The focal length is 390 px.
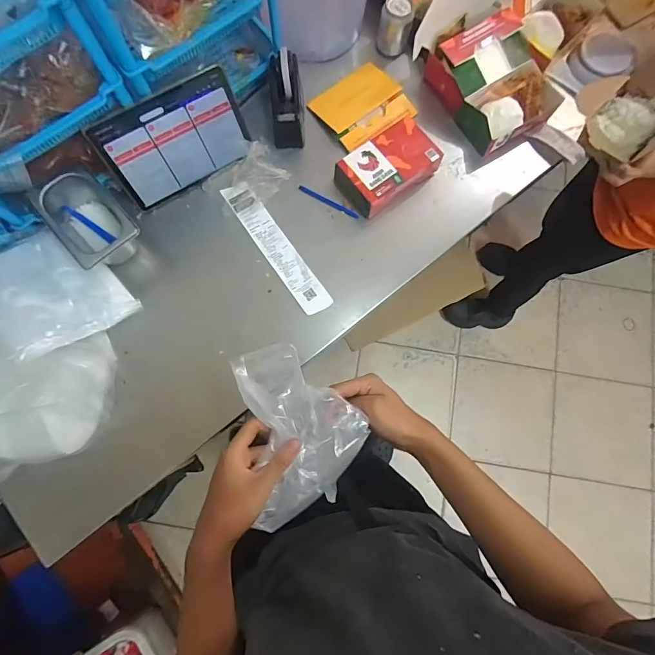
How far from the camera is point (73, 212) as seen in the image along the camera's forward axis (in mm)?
706

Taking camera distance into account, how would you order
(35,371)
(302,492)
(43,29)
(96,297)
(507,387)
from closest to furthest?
(302,492) < (43,29) < (35,371) < (96,297) < (507,387)

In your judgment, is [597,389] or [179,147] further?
[597,389]

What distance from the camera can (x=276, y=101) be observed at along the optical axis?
741 millimetres

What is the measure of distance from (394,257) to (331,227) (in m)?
0.14

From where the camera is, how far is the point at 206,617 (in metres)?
0.36

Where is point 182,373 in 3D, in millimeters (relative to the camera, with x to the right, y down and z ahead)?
(-264, 84, 700)

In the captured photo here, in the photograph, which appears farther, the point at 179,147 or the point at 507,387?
the point at 507,387

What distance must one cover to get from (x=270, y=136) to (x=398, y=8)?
1.117 feet

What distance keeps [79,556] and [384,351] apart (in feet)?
4.04

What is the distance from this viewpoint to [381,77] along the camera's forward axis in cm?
80.0

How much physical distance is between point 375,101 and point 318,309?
45.0 centimetres

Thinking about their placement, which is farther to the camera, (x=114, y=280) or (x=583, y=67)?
(x=583, y=67)

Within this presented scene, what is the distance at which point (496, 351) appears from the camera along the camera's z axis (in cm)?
153.2

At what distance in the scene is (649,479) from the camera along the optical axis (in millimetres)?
1443

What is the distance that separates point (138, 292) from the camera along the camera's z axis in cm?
72.5

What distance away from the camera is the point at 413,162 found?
0.72 metres

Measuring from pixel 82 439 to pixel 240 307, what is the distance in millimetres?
346

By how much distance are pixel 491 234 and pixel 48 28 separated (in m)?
1.56

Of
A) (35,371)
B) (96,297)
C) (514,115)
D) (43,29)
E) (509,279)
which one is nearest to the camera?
(43,29)

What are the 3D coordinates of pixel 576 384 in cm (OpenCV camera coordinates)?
(106.6, 24.5, 165.4)

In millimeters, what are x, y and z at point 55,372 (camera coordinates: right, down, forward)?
(-436, 73, 619)

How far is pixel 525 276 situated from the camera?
4.296 ft
